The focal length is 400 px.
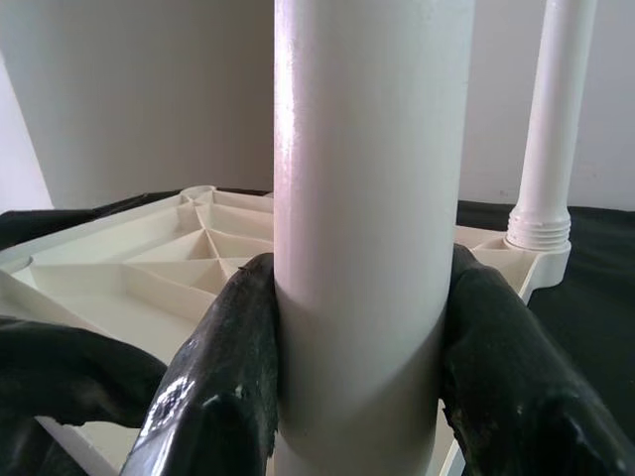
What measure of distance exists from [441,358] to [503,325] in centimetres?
1.5

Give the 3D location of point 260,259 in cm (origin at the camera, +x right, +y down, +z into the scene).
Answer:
(-1.2, 0.6, 8.6)

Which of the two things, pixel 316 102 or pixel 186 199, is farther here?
pixel 186 199

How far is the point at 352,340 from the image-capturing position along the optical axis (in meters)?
0.067

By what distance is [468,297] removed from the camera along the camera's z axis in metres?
0.068

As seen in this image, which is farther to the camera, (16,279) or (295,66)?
(16,279)

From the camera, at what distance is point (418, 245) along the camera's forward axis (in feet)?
0.215

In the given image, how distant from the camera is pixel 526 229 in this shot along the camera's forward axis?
327 millimetres

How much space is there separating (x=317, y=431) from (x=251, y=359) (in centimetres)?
2.4

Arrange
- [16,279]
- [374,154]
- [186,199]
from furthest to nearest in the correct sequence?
[186,199] → [16,279] → [374,154]

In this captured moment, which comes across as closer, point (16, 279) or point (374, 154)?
point (374, 154)

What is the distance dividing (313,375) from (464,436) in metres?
0.026

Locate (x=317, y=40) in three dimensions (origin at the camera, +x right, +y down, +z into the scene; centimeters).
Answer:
(0.0, -3.0, 6.2)

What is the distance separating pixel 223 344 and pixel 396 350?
2.8 cm

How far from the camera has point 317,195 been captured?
66 mm

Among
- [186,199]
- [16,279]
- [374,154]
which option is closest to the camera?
[374,154]

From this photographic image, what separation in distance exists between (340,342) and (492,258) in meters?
0.299

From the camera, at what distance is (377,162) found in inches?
2.44

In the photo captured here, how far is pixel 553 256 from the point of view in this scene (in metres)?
0.314

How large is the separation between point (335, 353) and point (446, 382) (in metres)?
0.020

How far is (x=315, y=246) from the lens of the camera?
6.7 cm

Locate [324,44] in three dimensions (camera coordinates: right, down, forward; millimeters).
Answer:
(1, -29, 61)

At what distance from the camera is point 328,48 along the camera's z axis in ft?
0.200
